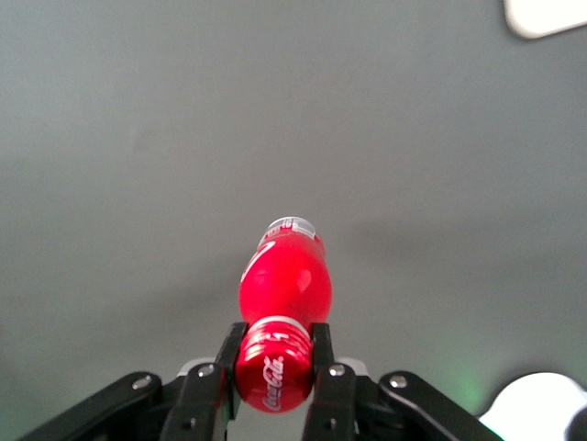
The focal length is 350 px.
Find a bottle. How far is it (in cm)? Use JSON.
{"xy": [286, 288], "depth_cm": 15.5}
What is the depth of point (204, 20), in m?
0.393
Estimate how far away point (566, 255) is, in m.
0.480
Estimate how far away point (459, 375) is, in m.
0.520
